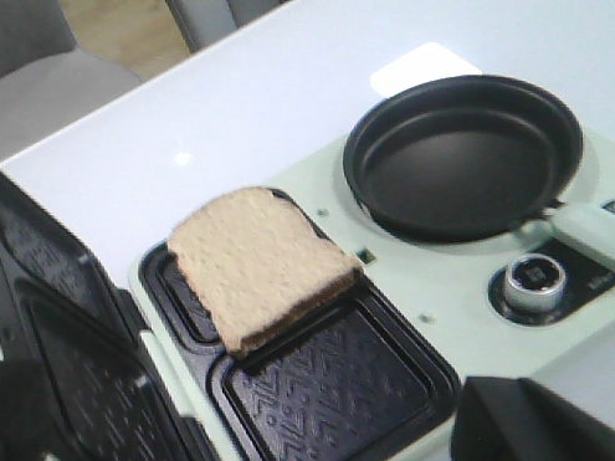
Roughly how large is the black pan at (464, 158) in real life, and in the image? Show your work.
True size ≈ 16.3 cm
Edge pixels: (351, 186), (579, 129)
Size in pixels = √((579 − 351)² + (186 − 129)²) = 235 px
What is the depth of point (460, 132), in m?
0.491
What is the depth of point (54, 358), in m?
0.259
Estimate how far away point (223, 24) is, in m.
1.183
